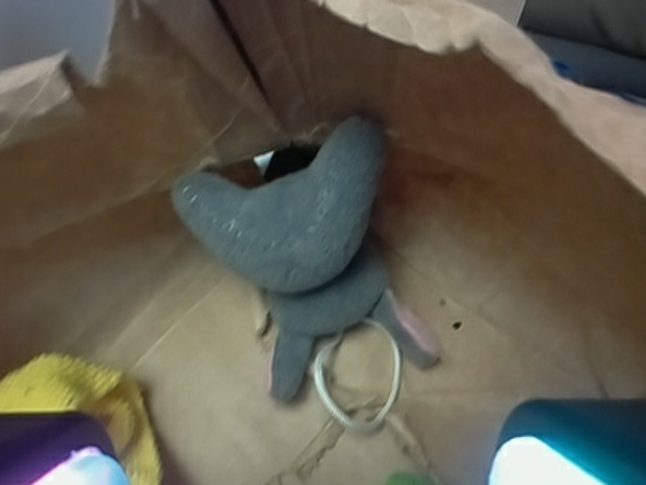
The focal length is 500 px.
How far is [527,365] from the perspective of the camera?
0.160 metres

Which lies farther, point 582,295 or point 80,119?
point 582,295

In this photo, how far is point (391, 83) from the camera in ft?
0.393

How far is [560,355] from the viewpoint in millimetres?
161

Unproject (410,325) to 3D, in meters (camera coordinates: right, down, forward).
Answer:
(0.028, 0.026, 0.156)

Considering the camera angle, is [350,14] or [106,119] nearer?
[350,14]

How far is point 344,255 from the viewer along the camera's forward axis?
0.441 feet

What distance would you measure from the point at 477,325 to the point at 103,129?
0.128m

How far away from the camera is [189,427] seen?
152 mm

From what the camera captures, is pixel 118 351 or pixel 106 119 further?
pixel 118 351

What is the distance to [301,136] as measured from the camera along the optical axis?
0.445 ft

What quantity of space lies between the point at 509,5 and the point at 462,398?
0.138 m

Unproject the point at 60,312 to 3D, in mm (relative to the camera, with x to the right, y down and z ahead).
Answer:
(-88, 23, 158)

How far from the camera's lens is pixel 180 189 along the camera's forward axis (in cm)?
13.5

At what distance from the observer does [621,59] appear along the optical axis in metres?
0.434

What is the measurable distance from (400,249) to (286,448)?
7.8 cm

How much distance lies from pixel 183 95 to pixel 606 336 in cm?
14.2

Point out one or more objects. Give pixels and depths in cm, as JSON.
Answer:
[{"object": "paper bag", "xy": [18, 205], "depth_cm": 12.3}]
